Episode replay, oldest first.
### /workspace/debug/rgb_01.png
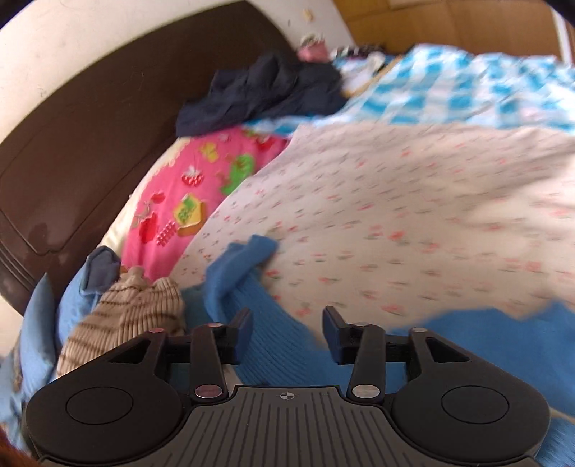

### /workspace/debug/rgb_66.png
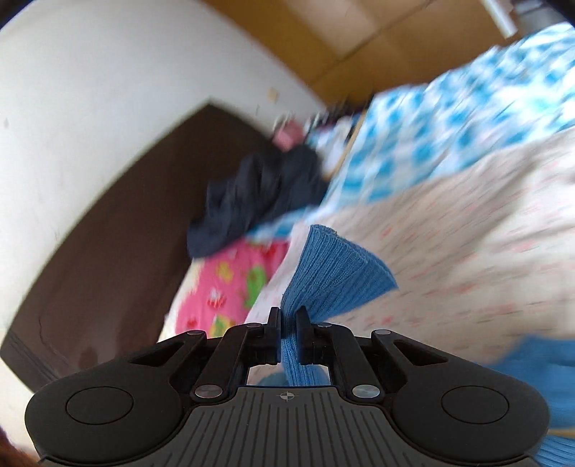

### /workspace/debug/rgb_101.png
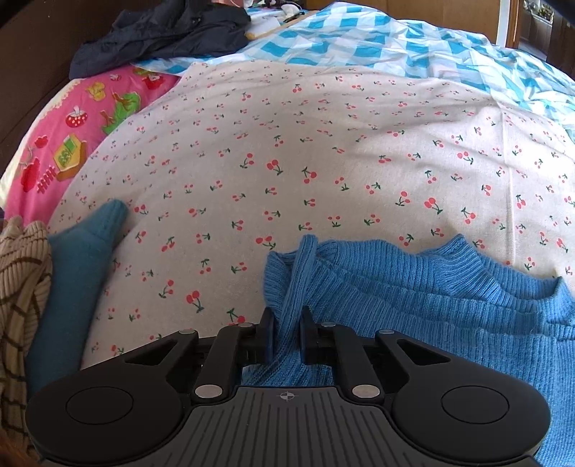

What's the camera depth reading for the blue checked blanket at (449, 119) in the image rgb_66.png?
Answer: 51.7 cm
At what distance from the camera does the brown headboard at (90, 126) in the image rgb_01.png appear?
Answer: 59.2 cm
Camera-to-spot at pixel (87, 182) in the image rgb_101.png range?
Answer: 33.0 cm
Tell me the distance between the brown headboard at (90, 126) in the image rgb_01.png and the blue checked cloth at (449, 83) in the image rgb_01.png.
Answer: 102.9 cm
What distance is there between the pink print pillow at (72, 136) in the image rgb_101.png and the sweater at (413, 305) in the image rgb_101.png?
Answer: 55.3 cm
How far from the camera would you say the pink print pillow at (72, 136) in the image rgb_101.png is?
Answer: 33.1 cm
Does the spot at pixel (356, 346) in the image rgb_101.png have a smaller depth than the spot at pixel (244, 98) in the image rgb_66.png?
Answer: yes
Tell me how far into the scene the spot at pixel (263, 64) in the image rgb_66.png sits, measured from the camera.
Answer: 175.7 cm
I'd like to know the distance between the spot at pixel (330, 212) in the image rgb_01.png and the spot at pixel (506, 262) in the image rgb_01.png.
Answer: 24.0 cm
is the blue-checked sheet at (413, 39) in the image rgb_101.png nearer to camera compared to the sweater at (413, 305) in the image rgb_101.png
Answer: no
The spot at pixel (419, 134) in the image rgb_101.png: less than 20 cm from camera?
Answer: no
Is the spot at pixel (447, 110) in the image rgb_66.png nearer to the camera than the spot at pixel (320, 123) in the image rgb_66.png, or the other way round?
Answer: the spot at pixel (447, 110) in the image rgb_66.png
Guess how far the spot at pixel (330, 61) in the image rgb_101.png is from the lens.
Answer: 41.1 cm
